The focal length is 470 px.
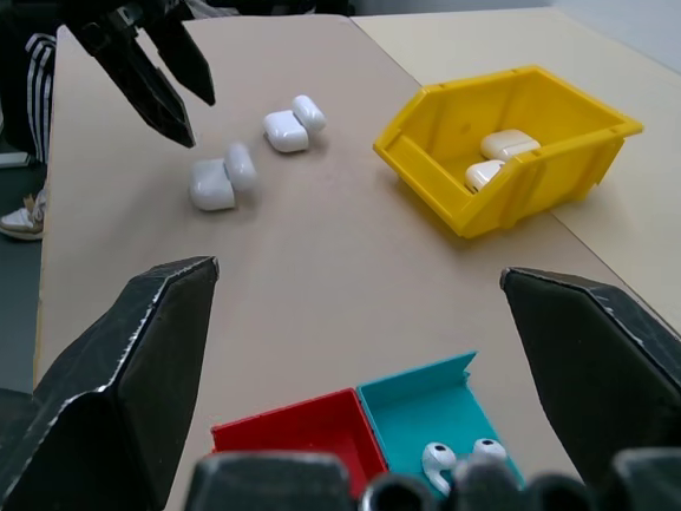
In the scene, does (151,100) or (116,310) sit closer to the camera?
(116,310)

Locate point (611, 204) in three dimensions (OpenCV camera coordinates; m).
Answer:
(0.230, -0.043, 0.397)

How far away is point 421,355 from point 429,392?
0.03 m

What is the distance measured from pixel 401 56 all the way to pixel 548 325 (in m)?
0.57

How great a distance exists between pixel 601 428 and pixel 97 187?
37.2 cm

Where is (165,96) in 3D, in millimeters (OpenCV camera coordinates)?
(-112, -103, 294)

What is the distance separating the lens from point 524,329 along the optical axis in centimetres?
9.5

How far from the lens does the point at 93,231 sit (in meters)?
0.32

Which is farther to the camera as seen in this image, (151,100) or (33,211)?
(33,211)

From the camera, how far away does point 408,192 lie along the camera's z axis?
38.8 centimetres

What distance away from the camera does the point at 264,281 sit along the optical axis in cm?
30.7

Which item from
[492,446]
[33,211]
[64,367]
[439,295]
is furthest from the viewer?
[33,211]

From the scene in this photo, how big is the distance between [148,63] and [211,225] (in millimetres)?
116

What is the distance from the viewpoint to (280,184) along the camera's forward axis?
381 mm

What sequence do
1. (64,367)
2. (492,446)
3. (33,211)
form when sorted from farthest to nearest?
(33,211) > (492,446) > (64,367)

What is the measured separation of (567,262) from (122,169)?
35.4 centimetres

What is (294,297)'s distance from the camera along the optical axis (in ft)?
0.98

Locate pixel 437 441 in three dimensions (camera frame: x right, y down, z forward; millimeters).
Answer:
(49, 94, 236)

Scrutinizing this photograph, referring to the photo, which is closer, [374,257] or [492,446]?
[492,446]

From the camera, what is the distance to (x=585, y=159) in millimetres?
356

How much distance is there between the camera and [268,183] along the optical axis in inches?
15.01

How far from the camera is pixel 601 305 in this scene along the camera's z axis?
72mm

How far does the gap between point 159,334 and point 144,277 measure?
0.045ft
